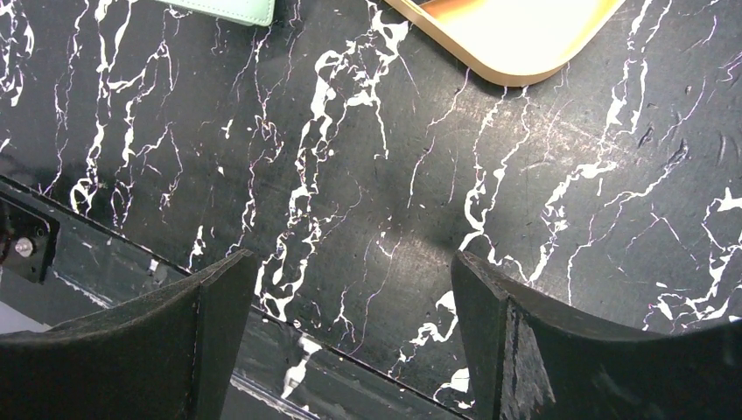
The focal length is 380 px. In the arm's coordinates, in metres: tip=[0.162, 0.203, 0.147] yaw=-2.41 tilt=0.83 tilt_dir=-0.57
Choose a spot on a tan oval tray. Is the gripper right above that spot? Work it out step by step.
Tan oval tray: pixel (514, 38)
Going straight down, the gripper lands at: (411, 223)
Gap right in the picture ≈ 0.068 m
Gap up in the picture ≈ 0.123 m
Picture right, in the arm's axes = (cos(yaw), sin(yaw)) = (cos(-2.41), sin(-2.41)) = (-0.744, -0.668)
Picture up, in the arm's axes = (-sin(yaw), cos(yaw)) = (0.668, -0.744)
Move = gap right × picture right + gap up × picture up = 0.068 × (-0.744, -0.668) + 0.123 × (0.668, -0.744) = (0.032, -0.137) m
Target = tip + move = (0.162, 0.203) + (0.032, -0.137) = (0.194, 0.066) m
Distance to move = √(0.032² + (-0.137)²) = 0.141 m
Lined up (within 0.02 m)? 0.141 ≥ 0.02, so no
